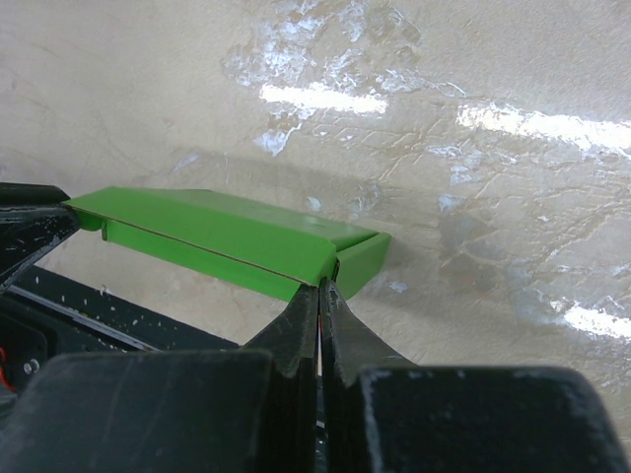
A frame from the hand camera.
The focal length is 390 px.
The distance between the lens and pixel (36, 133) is 0.328 m.
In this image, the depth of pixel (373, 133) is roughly 0.217 m.
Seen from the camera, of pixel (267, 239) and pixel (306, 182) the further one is pixel (306, 182).
